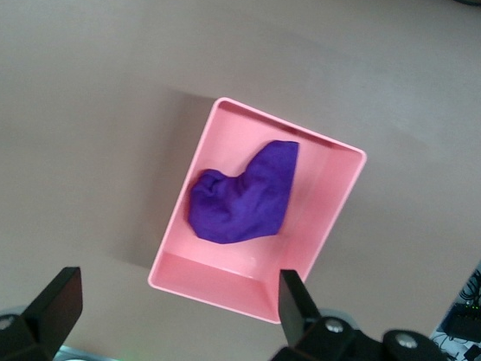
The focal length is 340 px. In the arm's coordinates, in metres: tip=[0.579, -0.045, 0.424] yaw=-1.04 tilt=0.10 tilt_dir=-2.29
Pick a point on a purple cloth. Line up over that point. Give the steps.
Purple cloth: pixel (243, 207)
Going straight down, the gripper lands at: (189, 136)
Error right in the image ~ 0.092 m
Error up in the image ~ -0.120 m
Image right, in the arm's axes = (cos(yaw), sin(yaw)) = (cos(-1.04), sin(-1.04)) = (0.506, -0.862)
Image up, in the arm's axes = (-sin(yaw), cos(yaw)) = (0.862, 0.506)
Move = error right * image right + error up * image up = 0.092 * (0.506, -0.862) + (-0.120) * (0.862, 0.506) = (-0.057, -0.140) m
Goal = tip + move = (0.579, -0.045) + (-0.057, -0.140) = (0.522, -0.185) m
Distance to move = sqrt((-0.057)**2 + (-0.140)**2) = 0.151 m
Lined up before moving (within 0.02 m)? 0.151 >= 0.02, so no
